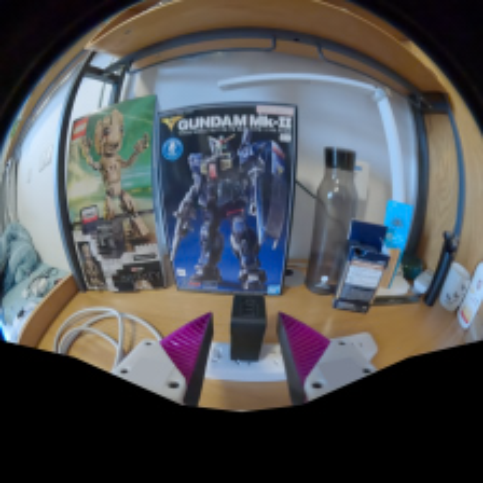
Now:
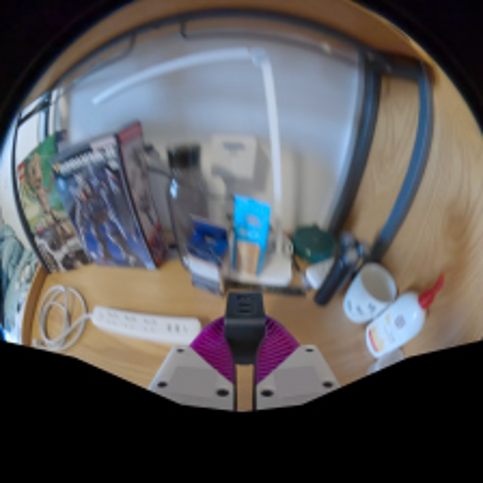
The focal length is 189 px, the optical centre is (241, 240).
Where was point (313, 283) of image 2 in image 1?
[421, 289]
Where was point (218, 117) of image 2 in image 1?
[332, 143]
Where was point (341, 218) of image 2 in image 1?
[417, 242]
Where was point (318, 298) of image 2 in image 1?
[427, 299]
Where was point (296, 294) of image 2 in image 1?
[413, 301]
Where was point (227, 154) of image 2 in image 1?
hidden
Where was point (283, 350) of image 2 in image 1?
on the gripper
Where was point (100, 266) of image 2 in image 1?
[184, 291]
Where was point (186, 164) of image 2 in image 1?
[348, 165]
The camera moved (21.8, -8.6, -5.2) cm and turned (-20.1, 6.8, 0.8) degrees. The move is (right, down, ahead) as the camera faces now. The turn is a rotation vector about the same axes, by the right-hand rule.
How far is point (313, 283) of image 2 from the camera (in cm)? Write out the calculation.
In image 1: (421, 289)
Lens distortion: too large to triangulate
Depth by eye ≈ 36.9 cm
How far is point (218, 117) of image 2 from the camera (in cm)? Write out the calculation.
In image 1: (332, 143)
Lens distortion: too large to triangulate
Depth by eye ≈ 33.6 cm
